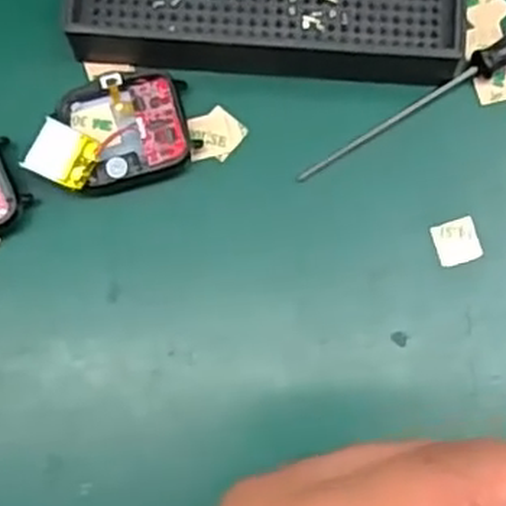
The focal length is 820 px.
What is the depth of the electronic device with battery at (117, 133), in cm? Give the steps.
Endpoints: (23, 158), (191, 158)
Real size ≈ 5.8 cm
Size in pixels = 191 - 23 = 168 px
Distance = focal length * real size / size in pixels = 820 * 5.8 / 168 = 28.3 cm
